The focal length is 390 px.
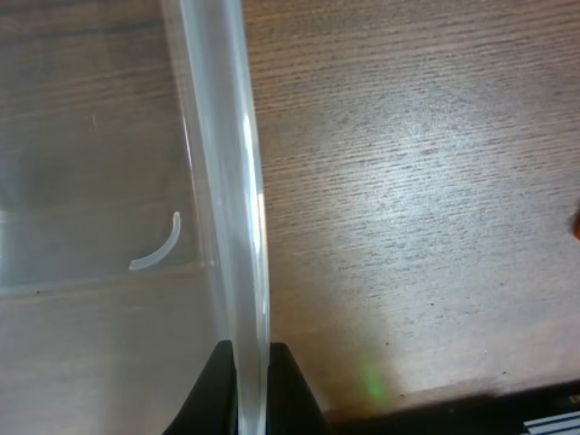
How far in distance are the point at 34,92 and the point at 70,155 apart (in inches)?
1.02

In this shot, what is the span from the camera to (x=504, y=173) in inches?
7.85

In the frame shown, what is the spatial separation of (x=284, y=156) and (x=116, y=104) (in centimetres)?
7.0

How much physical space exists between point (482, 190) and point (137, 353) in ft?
0.68

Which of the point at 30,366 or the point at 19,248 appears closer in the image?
the point at 19,248

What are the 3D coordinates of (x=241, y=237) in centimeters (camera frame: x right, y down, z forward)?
(-2.4, 0.9, 18.6)

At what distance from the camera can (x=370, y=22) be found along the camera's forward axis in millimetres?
144

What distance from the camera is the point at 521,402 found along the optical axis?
1.125ft

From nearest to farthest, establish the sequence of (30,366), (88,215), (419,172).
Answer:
(88,215) → (419,172) → (30,366)

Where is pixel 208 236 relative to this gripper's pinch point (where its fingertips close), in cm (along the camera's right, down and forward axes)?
(-2.9, -2.6, 8.8)

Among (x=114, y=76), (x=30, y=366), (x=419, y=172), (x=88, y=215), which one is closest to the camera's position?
(x=114, y=76)

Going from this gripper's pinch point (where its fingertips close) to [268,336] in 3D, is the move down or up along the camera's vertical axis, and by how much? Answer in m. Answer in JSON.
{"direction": "down", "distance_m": 0.037}

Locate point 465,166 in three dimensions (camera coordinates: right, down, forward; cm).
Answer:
(8.1, -2.4, 19.2)

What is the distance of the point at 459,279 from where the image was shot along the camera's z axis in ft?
0.79

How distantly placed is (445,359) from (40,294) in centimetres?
26.3

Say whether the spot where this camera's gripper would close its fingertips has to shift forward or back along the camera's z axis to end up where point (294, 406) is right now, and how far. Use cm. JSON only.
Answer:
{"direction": "back", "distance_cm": 3.1}

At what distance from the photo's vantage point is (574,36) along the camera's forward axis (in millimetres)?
165

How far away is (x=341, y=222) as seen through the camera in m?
0.20

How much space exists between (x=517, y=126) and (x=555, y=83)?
21 millimetres

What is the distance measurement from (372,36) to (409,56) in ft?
0.06

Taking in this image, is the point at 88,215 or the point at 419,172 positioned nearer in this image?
the point at 88,215

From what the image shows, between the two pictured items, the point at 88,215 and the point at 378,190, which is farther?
the point at 378,190

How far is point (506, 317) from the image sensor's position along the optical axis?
0.894ft

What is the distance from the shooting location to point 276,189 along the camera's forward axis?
176 millimetres

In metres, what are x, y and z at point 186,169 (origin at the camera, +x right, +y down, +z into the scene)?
(-0.043, -0.020, 0.160)

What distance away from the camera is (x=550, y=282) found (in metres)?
0.26

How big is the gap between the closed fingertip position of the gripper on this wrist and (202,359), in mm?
158
